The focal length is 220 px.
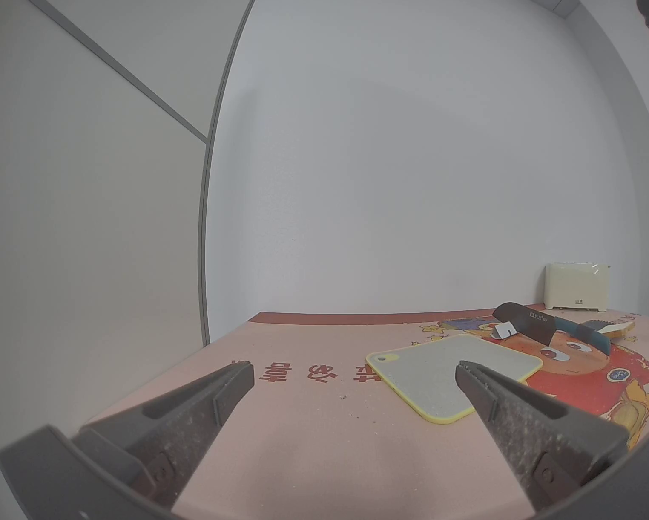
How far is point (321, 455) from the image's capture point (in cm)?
16.0

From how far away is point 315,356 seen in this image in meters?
0.380

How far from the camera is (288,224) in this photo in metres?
0.693

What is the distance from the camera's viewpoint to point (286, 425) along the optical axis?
0.203 m

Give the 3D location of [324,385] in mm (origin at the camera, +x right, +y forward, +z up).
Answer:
(-3, 283, -173)

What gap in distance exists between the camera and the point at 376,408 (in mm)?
226

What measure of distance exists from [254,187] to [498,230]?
84.4cm

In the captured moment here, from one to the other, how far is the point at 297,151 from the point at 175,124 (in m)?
0.442

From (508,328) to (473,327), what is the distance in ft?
0.314

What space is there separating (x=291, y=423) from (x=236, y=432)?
59mm

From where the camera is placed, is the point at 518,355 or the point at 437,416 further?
the point at 518,355

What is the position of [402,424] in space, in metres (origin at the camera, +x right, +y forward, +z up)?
(0.078, 0.193, -0.175)

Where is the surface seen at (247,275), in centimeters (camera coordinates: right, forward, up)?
(-25.1, 70.6, -5.0)

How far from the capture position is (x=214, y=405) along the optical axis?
71 millimetres

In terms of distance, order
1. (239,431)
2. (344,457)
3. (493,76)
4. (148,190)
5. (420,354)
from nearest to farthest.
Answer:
(344,457)
(239,431)
(148,190)
(420,354)
(493,76)

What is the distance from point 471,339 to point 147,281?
1.923ft

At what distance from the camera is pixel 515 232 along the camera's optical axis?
61.6 cm

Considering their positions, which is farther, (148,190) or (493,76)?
(493,76)

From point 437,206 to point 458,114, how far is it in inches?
15.08

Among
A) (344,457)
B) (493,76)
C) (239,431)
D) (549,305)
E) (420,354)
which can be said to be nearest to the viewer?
(344,457)

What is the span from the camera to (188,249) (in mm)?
372

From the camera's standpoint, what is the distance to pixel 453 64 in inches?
24.75
